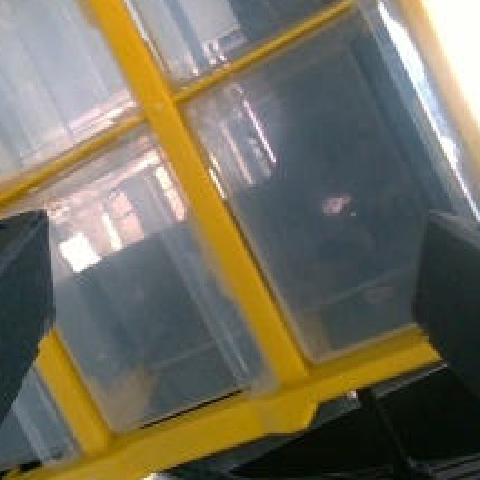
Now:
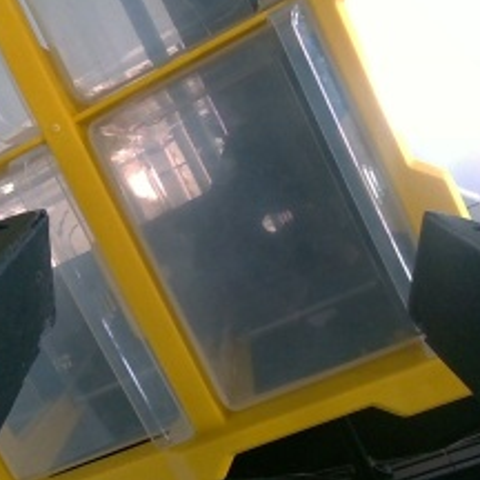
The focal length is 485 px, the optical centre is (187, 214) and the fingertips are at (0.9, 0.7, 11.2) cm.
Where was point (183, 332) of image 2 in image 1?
[271, 292]
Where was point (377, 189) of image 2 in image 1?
[456, 157]
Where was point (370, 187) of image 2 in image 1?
[450, 155]
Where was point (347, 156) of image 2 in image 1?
[428, 126]
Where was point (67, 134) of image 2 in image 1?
[167, 113]
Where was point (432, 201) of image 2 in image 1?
out of view
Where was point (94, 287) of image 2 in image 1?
[191, 251]
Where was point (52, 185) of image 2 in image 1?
[153, 159]
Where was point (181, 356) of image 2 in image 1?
[268, 315]
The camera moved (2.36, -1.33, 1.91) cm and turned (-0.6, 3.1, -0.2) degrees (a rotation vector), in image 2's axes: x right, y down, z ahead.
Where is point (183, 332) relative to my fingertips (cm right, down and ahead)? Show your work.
Match in image 1: (271, 292)
Lens distortion: small
With the camera's turn undone = (271, 292) rotated by (0.6, -3.1, 0.2) degrees = (244, 286)
Shift in x = 244 − 183 = 61 px
Pixels from centre = 244 − 187 = 57 px
Depth = (focal length × move right − pixels from centre × move ahead) / shift = (485 × 2.36 − 57 × 1.91) / 61 = (1144.6 − 108.87) / 61 = 1035.73 / 61 = 17.0 cm
Right of the camera = (x − centre x) × depth / focal length = (183 − 187) × 17.0 / 485 = -0.1 cm
Down from the camera = (y − centre y) × depth / focal length = (332 − 214) × 17.0 / 485 = 4.1 cm
Offset = (right, down, depth) − fingertips = (-0.1, 4.1, 17.0) − (0.9, 0.7, 11.2) = (-1.0, 3.4, 5.8) cm
Is that point where the fingertips would close? no
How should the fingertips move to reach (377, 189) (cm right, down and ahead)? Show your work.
Match in image 1: (456, 157)
Lens distortion: small
With the camera's turn undone = (456, 157) rotated by (0.6, -3.1, 0.2) degrees = (423, 154)
Shift in x = 423 − 377 = 46 px
Pixels from centre = 423 − 187 = 236 px
Depth = (focal length × move right − pixels from centre × move ahead) / shift = (485 × 2.36 − 236 × 1.91) / 46 = (1144.6 − 450.76) / 46 = 693.84 / 46 = 15.1 cm
Right of the camera = (x − centre x) × depth / focal length = (377 − 187) × 15.1 / 485 = 5.9 cm
Down from the camera = (y − centre y) × depth / focal length = (189 − 214) × 15.1 / 485 = -0.8 cm
Offset = (right, down, depth) − fingertips = (5.9, -0.8, 15.1) − (0.9, 0.7, 11.2) = (5.0, -1.5, 3.9) cm
Is that point where the fingertips would close? no
